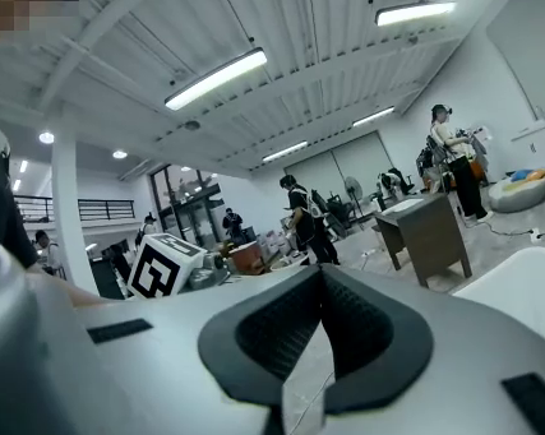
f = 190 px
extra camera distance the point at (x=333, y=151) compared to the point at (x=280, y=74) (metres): 1.9
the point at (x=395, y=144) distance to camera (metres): 3.6
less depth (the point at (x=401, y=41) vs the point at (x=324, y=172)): point at (x=401, y=41)
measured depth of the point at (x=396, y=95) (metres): 3.2
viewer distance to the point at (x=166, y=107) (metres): 2.3
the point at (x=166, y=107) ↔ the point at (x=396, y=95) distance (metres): 4.5
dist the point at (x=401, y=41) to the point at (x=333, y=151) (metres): 2.7
